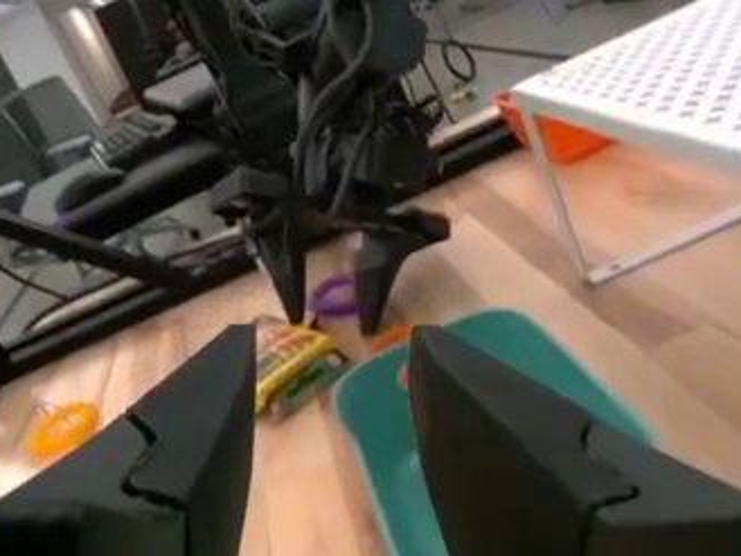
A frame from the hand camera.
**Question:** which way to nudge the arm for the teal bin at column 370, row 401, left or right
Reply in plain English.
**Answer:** The lateral correction needed for the teal bin at column 370, row 401 is to the right.

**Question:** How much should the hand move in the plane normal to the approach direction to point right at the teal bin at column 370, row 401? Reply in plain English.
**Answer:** The alignment correction needed for the teal bin at column 370, row 401 in the gripper's own frame is 4.1 cm right and 15.2 cm down.

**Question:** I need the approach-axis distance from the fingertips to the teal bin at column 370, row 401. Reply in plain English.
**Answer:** Counting only the direction the gripper points, the teal bin at column 370, row 401 is ahead of the jaw tips by 21.6 cm.

